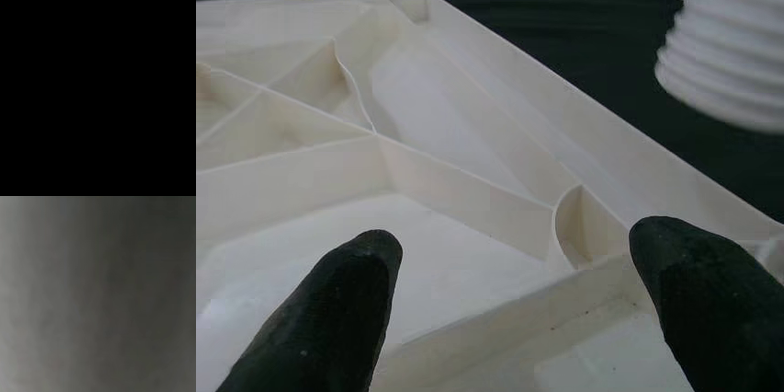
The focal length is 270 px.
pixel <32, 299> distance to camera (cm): 5
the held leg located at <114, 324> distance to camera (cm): 5
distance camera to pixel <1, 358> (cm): 5
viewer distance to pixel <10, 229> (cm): 4
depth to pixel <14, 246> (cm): 4
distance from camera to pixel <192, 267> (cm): 5
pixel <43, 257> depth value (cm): 4
